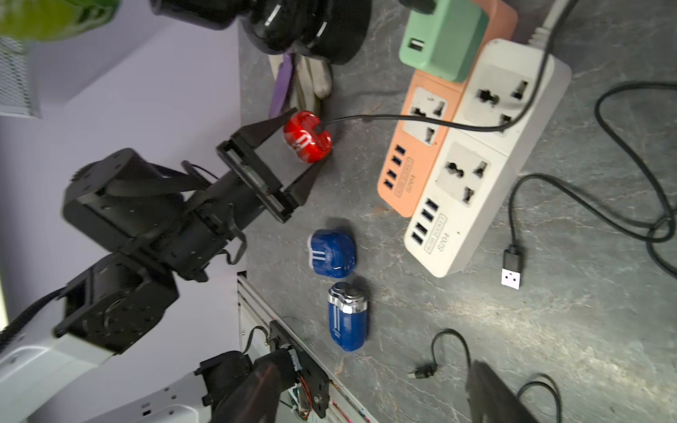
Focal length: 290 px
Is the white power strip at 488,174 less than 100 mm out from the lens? no
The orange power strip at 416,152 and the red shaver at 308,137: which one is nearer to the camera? orange power strip
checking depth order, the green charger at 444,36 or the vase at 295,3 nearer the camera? green charger
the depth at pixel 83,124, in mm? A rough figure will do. 560
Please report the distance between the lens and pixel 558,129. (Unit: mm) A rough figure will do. 174
